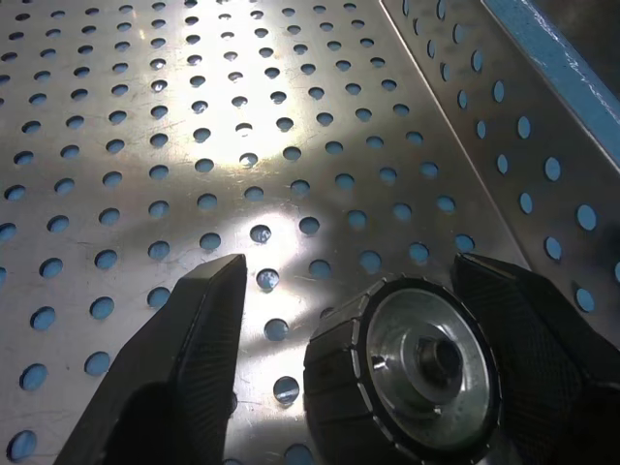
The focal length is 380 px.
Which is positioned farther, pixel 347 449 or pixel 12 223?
pixel 12 223

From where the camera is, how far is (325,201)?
0.396 ft

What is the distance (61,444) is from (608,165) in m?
0.139

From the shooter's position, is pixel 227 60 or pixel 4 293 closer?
pixel 4 293

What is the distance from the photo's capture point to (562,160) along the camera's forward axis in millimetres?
96

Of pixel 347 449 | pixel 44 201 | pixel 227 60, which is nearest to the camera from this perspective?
pixel 347 449

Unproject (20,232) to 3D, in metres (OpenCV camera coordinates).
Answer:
(-0.087, -0.001, 0.113)

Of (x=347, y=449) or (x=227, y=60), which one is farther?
(x=227, y=60)

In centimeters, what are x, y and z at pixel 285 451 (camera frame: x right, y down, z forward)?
(-0.6, 5.0, 8.6)

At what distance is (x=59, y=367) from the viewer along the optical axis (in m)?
0.093

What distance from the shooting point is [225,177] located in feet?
0.411

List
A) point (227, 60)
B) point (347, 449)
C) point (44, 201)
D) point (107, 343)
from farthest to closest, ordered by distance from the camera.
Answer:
point (227, 60) → point (44, 201) → point (107, 343) → point (347, 449)

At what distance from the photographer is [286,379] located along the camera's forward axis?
9.4 cm

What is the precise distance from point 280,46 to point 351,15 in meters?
0.039

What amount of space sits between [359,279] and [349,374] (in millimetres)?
42

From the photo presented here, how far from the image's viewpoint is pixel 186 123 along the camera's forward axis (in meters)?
0.138

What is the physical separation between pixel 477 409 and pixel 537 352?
0.016 m

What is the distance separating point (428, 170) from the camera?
0.129 m

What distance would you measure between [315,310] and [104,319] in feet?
0.185

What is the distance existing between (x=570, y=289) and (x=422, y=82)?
0.096 meters

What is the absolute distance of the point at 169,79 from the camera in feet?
0.493

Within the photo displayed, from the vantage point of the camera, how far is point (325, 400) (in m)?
0.077

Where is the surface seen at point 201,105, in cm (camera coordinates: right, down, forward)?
(-4.1, -4.9, 14.3)
